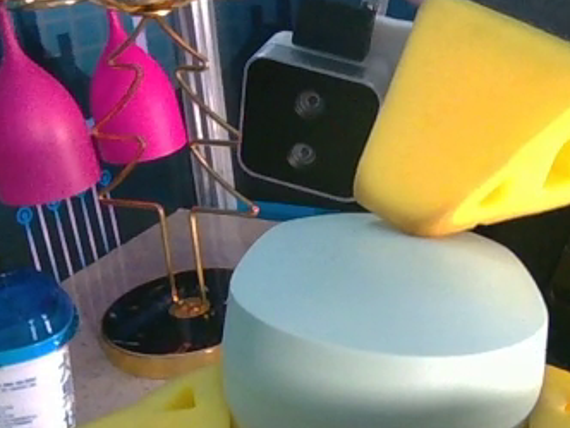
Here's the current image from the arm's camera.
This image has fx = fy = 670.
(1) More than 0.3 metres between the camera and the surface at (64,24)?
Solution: Yes
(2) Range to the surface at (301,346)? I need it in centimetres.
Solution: The camera is 7.0 centimetres from the surface at (301,346).
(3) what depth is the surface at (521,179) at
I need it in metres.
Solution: The depth is 0.093 metres.
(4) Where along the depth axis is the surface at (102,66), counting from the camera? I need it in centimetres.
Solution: That's 62.6 centimetres.
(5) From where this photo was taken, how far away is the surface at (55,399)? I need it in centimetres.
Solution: Close to 48.1 centimetres.
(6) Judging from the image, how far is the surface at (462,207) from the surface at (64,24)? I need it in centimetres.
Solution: Estimated: 69.6 centimetres.
